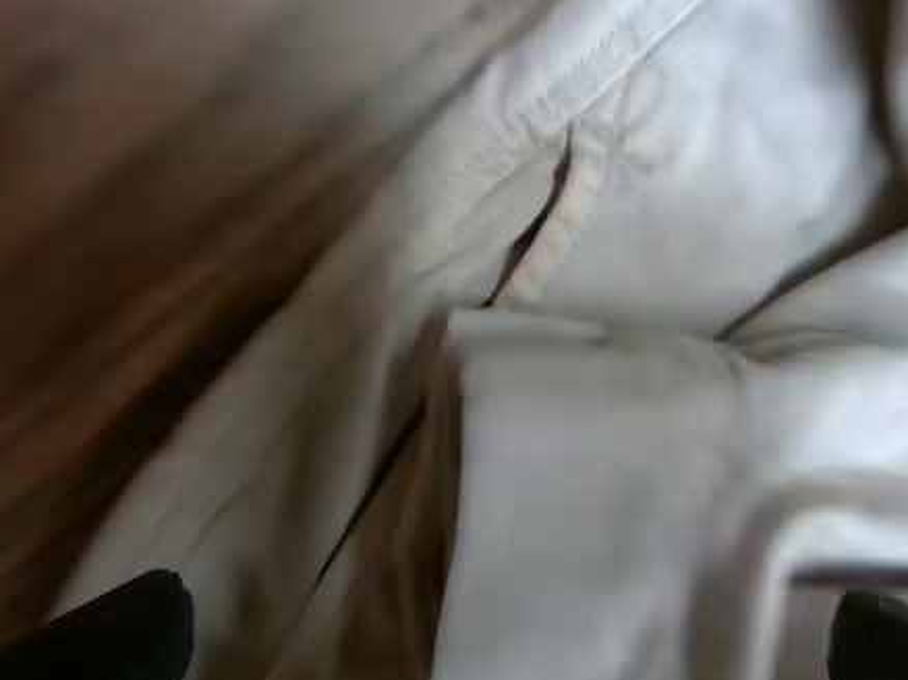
Quick check: fingertips to the beige cloth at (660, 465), along the approach axis, how far?
Answer:
5.8 cm.
Which way should the end effector shift to line up with the beige cloth, left or right?
Answer:
Right.
